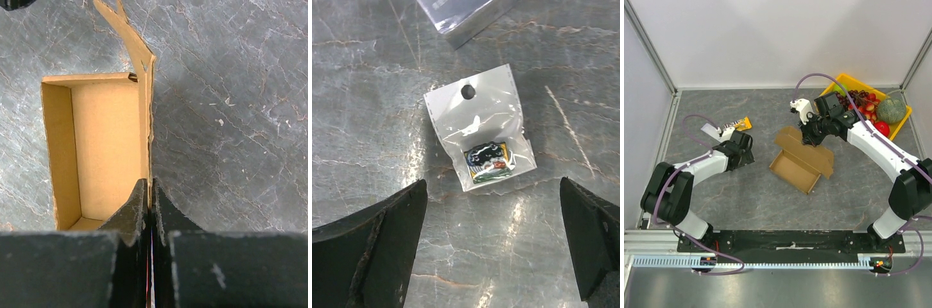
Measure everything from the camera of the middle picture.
Q: How far are the fingers' ends from the small plastic bag @ (x=483, y=128)? In millimetres, please. Return JSON.
A: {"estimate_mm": 35}
Q: What forward distance along the gripper's pointing direction separates the fingertips from the silver packet @ (x=463, y=16)? In millimetres, please. Return JSON.
A: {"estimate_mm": 31}
Q: Does reaching the silver packet @ (x=463, y=16) mean moving the hand left or right? Return JSON.
A: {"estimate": "left"}
